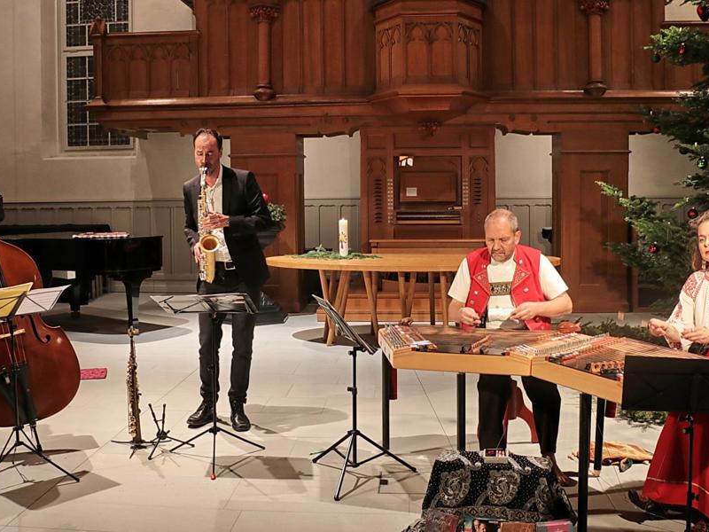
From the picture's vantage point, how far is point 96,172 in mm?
13660

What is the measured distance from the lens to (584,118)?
9865 millimetres

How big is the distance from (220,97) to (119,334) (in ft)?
11.0

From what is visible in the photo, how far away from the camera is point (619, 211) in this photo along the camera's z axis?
32.5 ft

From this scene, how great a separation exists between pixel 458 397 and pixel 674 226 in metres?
2.87

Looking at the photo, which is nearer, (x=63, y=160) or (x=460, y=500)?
(x=460, y=500)

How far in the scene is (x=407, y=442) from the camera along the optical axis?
4.69 m

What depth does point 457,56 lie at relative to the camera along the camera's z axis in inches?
364

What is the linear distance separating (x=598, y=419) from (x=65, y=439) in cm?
309

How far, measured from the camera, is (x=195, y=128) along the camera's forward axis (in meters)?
10.5

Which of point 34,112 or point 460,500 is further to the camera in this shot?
point 34,112

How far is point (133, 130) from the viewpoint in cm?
1189

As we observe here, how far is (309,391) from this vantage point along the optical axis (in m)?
6.02

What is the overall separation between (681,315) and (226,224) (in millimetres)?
2515

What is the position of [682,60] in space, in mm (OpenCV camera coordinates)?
(2389, -1492, 5727)

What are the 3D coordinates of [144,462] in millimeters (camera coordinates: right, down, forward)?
(-1144, 1072, 4341)

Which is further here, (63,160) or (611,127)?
(63,160)

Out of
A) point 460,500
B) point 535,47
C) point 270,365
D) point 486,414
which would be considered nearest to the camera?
point 460,500

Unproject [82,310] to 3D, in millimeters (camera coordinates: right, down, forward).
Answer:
(-3695, 609, 10837)

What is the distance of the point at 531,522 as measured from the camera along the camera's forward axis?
2.95 m

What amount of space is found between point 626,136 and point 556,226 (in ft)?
4.68

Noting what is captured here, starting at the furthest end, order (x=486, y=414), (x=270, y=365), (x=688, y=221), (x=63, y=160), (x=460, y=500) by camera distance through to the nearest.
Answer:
(x=63, y=160) > (x=270, y=365) > (x=688, y=221) > (x=486, y=414) > (x=460, y=500)

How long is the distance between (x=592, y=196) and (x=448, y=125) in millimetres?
2025
